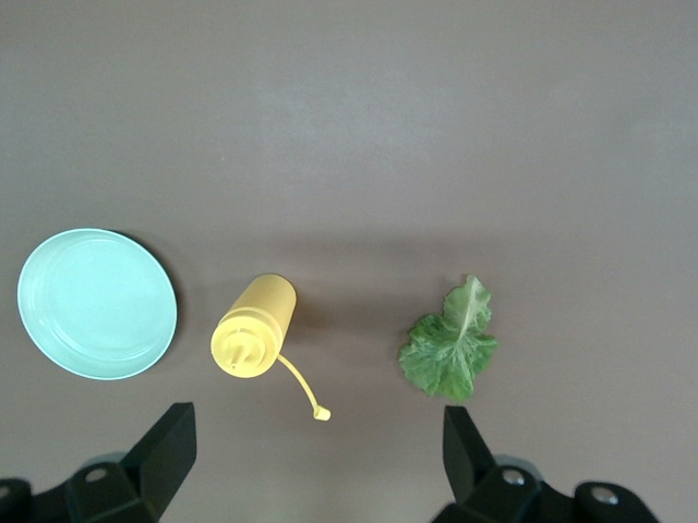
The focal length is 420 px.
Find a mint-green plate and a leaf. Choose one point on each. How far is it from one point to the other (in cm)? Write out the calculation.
Mint-green plate: at (95, 296), depth ≈ 54.4 cm
Leaf: at (449, 348), depth ≈ 54.4 cm
Gap across the image ≈ 46.4 cm
Depth gap = 54.4 - 54.4 = 0.0 cm
Distance = √(gap across the image² + depth gap²) = √(46.4² + 0.0²) = 46.4 cm
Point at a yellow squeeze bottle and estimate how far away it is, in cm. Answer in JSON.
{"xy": [251, 332], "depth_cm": 38.1}
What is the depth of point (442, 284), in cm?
54.7
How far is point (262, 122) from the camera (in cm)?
50.5
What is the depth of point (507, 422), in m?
0.587
